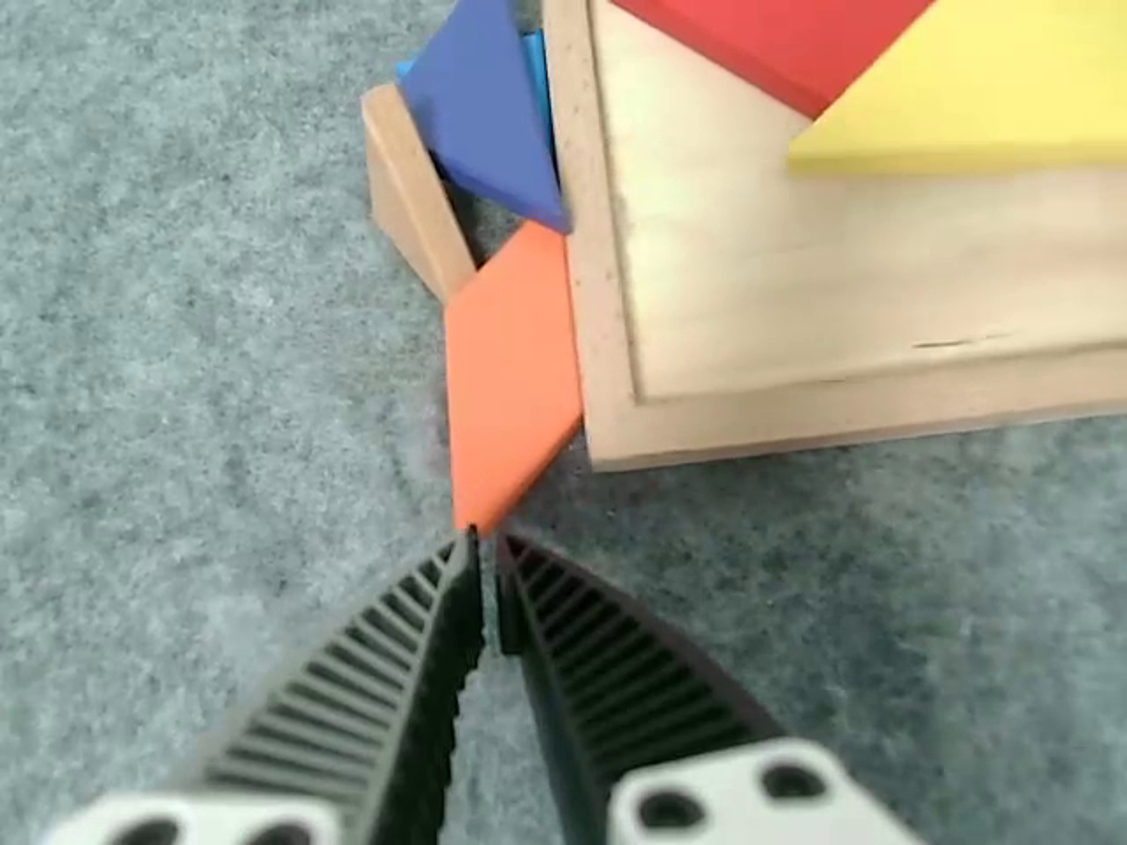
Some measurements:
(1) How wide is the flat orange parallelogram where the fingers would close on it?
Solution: 2.3 cm
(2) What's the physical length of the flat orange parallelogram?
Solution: 4.7 cm
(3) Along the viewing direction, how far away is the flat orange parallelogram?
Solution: 13.9 cm
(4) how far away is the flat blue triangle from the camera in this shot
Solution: 15.0 cm
